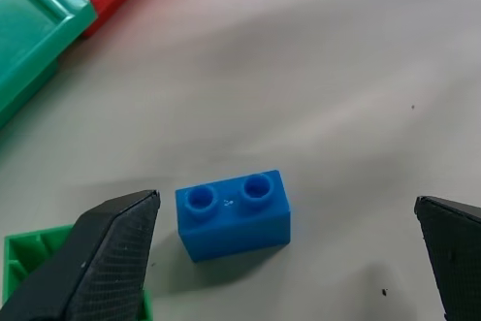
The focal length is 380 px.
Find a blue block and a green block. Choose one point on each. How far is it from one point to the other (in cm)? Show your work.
Blue block: pixel (233, 215), depth ≈ 10.3 cm
Green block: pixel (30, 249), depth ≈ 10.2 cm
Gap in the image plane ≈ 5.5 cm
Depth gap = 10.3 − 10.2 = 0.1 cm
Straight-line distance = √(gap in the image plane² + depth gap²) = √(5.5² + 0.1²) = 5.5 cm
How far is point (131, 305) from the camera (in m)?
0.080
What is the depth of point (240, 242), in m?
0.111
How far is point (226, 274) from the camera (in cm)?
11.3
